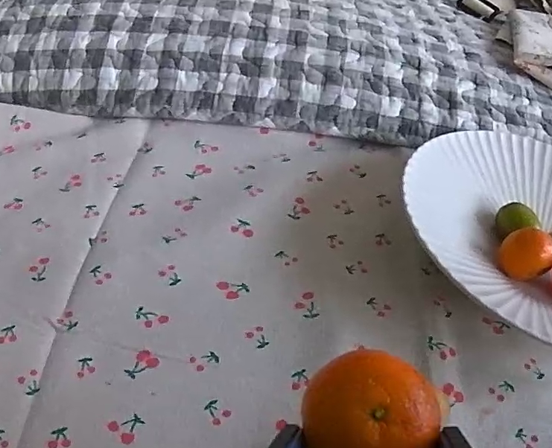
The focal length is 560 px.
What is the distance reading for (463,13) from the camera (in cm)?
60.8

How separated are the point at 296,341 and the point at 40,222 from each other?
17.8cm

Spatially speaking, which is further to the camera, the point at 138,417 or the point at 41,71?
the point at 41,71

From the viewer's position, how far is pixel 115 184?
0.364 meters

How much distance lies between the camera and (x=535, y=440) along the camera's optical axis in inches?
9.56

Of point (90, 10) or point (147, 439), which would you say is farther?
point (90, 10)

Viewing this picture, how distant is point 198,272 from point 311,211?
8.9 cm

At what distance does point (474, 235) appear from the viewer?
34.0 centimetres

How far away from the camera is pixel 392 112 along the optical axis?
41.9 cm

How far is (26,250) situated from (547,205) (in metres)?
0.356

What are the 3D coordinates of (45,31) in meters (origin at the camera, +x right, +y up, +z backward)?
(-0.194, 0.163, -0.414)

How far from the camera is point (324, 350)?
276mm

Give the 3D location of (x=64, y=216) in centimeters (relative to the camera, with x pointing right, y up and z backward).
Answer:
(-13.4, 0.8, -33.4)

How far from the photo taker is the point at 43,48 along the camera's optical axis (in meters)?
0.410

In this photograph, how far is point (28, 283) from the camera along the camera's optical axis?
11.48 inches

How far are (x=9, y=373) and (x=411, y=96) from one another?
1.128 feet

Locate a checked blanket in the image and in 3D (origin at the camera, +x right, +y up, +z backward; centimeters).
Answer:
[201,24], at (-6.4, 16.2, -42.9)

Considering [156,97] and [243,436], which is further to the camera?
[156,97]
